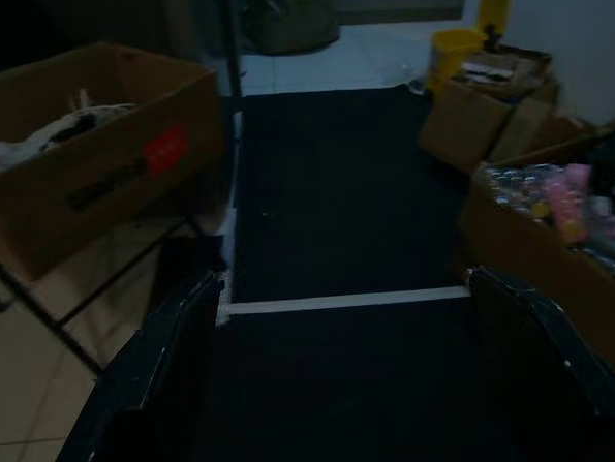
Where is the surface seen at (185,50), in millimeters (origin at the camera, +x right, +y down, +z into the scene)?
(-291, -433, 1022)

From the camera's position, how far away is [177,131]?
2.539 feet

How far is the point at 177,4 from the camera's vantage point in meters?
0.96

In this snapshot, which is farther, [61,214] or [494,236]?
[494,236]

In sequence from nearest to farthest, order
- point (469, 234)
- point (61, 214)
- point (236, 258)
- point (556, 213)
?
point (61, 214), point (556, 213), point (469, 234), point (236, 258)

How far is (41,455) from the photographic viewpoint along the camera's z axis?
827mm

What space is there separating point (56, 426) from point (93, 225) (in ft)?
1.54

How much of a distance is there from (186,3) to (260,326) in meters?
0.76

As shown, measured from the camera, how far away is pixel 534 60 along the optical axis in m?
1.31

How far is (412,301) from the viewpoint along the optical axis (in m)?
1.06

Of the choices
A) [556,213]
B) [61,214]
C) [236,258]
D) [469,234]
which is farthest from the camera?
[236,258]

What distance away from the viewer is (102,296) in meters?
1.11

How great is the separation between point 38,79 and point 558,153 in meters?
1.10

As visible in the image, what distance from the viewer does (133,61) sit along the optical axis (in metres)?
0.91

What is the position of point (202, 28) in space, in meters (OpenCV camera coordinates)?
(-0.266, -0.512, 1.078)

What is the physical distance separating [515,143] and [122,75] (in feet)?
3.43

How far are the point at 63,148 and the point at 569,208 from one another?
839 mm

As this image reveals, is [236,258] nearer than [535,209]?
No

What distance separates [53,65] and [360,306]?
83.7cm

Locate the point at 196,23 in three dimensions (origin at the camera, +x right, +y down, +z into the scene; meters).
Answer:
(-0.264, -0.498, 1.021)

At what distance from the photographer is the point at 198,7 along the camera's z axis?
3.470 ft

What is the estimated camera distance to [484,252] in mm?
952

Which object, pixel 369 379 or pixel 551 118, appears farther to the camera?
pixel 551 118
